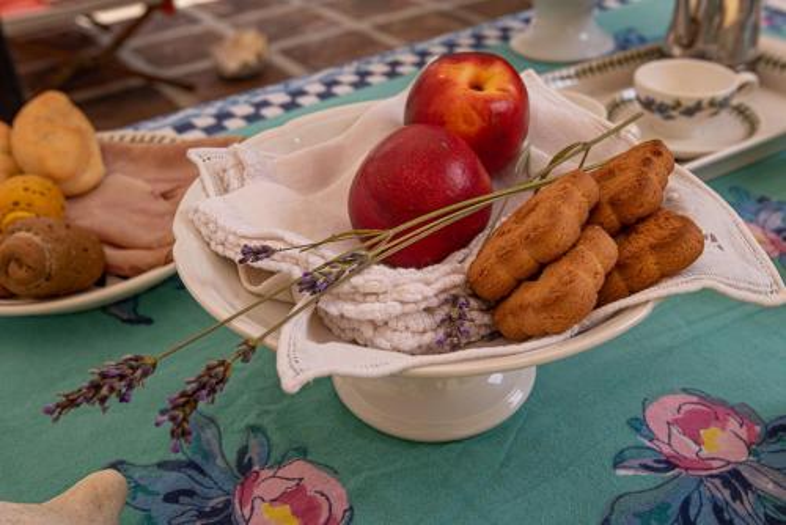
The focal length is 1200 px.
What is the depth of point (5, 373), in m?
0.73
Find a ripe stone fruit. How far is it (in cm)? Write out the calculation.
Position in the image: (420, 189)
Edges: (349, 189), (491, 190)
Apparent span = sqrt((491 - 349)**2 + (190 - 189)**2) = 142 px
Actual span ~ 7.5 cm
Depth = focal length * actual span / apparent span = 1200 * 7.5 / 142 = 63.4 cm
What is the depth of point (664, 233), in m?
0.60
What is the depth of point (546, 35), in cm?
110.1
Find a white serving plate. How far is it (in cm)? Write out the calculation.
Position in the image: (406, 390)
Edges: (175, 220), (519, 404)
Apparent span = sqrt((519 - 175)**2 + (404 - 220)**2) = 390 px
Actual span ~ 21.3 cm
Depth = focal length * actual span / apparent span = 1200 * 21.3 / 390 = 65.5 cm
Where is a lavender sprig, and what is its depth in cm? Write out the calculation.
Position in the image: (308, 283)
Edges: (54, 415), (639, 113)
Apparent span = sqrt((639 - 54)**2 + (415 - 113)**2) = 658 px
Actual span ~ 29.8 cm
Depth = focal length * actual span / apparent span = 1200 * 29.8 / 658 = 54.3 cm
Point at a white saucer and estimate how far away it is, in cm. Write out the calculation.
Position in the image: (701, 140)
Edges: (609, 117), (755, 134)
Apparent span = sqrt((755 - 609)**2 + (134 - 117)**2) = 147 px
Actual span ~ 11.2 cm
Depth = focal length * actual span / apparent span = 1200 * 11.2 / 147 = 91.4 cm
